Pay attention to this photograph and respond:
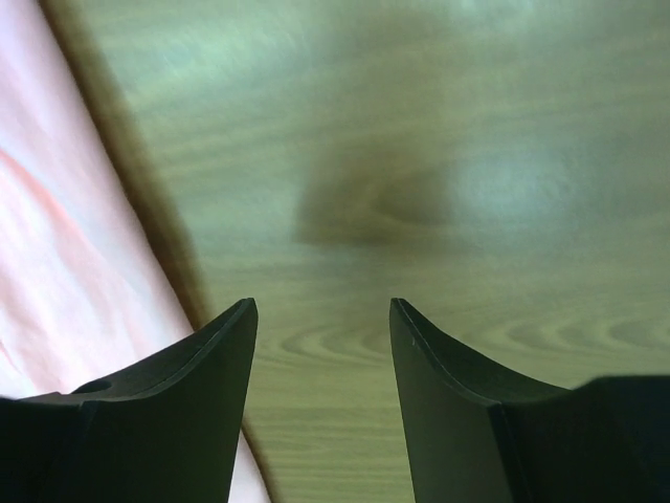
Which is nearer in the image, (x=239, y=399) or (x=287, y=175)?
(x=239, y=399)

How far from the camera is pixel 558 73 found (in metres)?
0.138

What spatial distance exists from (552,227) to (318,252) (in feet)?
0.313

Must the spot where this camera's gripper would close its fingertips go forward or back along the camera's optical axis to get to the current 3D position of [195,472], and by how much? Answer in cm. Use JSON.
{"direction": "back", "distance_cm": 6.2}

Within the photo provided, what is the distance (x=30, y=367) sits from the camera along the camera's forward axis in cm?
24.1

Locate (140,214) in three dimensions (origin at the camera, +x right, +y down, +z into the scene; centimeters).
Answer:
(-8.9, -1.8, 18.5)

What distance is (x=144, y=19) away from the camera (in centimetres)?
14.8

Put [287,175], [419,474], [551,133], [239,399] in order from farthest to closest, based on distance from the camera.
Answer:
[287,175]
[551,133]
[239,399]
[419,474]

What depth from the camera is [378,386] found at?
0.686 feet

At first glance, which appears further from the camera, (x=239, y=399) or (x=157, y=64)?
(x=157, y=64)

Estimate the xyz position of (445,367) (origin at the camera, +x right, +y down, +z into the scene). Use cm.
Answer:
(2.2, 2.3, 8.4)

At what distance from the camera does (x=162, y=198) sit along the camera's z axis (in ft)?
0.590

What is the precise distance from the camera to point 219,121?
0.161 metres

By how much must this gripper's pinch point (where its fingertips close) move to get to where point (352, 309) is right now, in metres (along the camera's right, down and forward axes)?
(0.013, 0.006, 0.042)

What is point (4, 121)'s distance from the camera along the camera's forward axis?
0.169 meters

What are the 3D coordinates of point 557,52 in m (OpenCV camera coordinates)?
(0.073, -0.067, 0.135)

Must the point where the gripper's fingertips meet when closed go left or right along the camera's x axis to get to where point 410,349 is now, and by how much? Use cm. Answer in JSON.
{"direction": "right", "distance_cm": 2.5}

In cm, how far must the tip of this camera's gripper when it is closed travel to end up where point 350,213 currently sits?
4.4

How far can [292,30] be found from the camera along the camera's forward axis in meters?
0.143

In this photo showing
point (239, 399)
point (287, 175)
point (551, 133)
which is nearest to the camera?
point (239, 399)

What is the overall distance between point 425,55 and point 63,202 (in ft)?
0.547

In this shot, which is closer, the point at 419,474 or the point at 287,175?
the point at 419,474

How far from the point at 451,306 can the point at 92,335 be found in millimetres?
189

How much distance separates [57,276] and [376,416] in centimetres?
18.0

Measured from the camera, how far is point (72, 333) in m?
0.223

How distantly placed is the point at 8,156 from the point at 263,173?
0.114 m

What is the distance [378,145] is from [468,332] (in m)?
0.094
